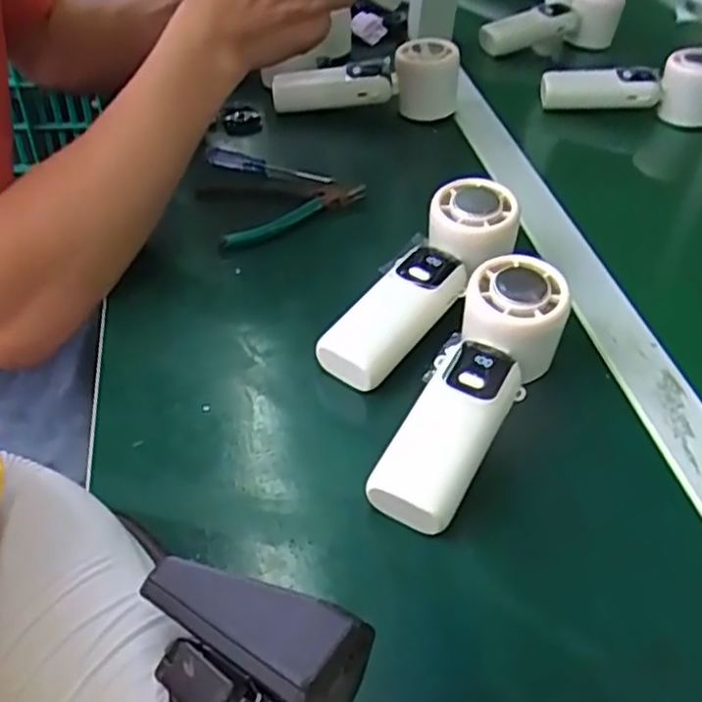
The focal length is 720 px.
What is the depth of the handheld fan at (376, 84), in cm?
64.7
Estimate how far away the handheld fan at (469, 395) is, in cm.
38.0
